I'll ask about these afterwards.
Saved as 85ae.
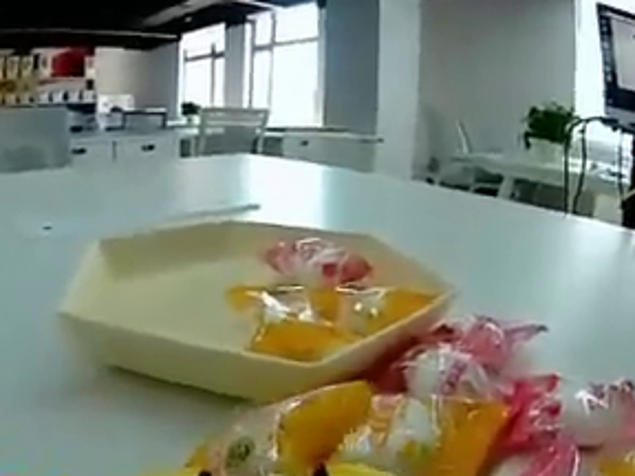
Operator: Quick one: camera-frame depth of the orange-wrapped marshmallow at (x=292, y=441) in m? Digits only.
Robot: 0.10
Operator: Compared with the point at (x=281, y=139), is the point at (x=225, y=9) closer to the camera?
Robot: nope
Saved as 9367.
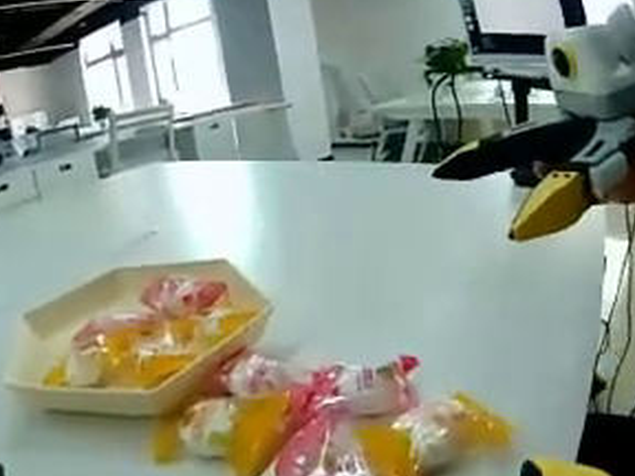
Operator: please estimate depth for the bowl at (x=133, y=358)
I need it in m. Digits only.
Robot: 0.29
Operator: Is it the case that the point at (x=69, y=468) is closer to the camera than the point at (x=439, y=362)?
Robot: yep
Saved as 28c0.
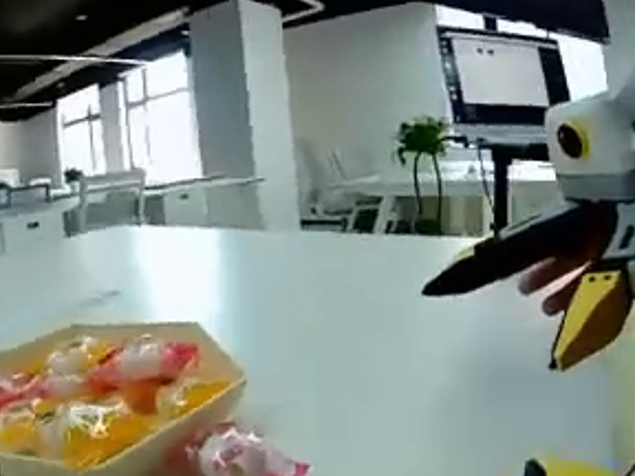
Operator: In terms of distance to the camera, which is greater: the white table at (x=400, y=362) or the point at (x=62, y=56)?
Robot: point at (x=62, y=56)
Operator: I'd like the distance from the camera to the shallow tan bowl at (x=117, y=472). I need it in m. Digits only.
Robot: 0.18
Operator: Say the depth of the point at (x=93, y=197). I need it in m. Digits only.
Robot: 2.67
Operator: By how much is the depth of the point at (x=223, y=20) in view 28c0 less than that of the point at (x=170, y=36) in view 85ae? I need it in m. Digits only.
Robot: 1.60
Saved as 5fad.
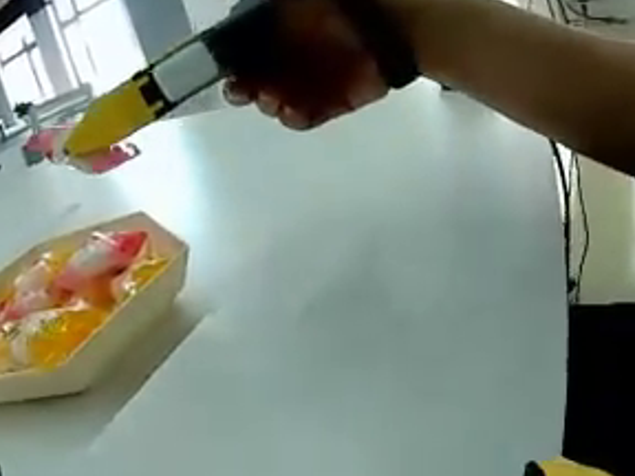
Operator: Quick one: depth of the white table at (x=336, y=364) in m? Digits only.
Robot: 0.21
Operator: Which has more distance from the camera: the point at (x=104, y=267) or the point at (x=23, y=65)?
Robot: point at (x=23, y=65)
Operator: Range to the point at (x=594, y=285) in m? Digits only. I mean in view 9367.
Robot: 0.35
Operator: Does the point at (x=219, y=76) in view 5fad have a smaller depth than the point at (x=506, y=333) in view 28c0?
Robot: yep
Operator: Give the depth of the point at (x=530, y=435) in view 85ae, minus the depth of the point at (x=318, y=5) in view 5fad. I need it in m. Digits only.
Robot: -0.07
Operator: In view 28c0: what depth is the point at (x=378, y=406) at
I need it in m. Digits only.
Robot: 0.28
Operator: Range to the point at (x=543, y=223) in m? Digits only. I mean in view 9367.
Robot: 0.24
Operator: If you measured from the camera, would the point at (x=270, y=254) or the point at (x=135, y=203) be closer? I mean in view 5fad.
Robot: point at (x=270, y=254)
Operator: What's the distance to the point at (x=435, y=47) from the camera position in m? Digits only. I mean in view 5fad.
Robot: 0.25
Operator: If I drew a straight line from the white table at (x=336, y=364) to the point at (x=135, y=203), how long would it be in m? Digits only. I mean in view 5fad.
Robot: 0.38
